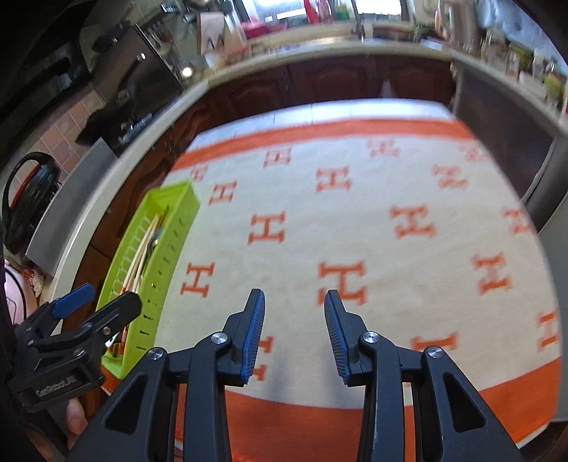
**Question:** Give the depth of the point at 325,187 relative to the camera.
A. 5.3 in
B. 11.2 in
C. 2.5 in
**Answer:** B. 11.2 in

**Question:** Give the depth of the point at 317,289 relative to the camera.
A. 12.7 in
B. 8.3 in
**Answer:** B. 8.3 in

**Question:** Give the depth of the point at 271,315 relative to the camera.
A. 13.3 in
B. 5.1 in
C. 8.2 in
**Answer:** C. 8.2 in

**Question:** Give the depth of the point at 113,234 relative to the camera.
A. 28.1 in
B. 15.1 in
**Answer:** B. 15.1 in

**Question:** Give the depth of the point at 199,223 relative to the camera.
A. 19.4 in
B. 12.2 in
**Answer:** B. 12.2 in

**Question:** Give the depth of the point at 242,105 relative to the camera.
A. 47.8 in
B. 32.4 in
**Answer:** B. 32.4 in

